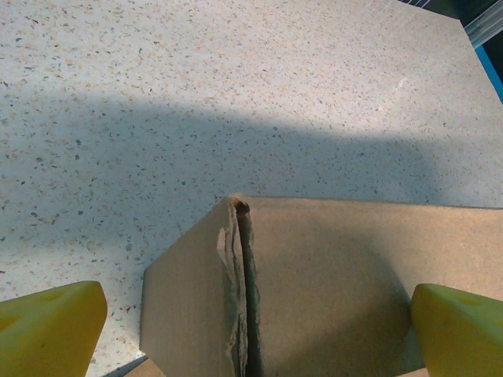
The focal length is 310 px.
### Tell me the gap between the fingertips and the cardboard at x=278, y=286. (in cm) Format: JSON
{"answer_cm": 1.9}

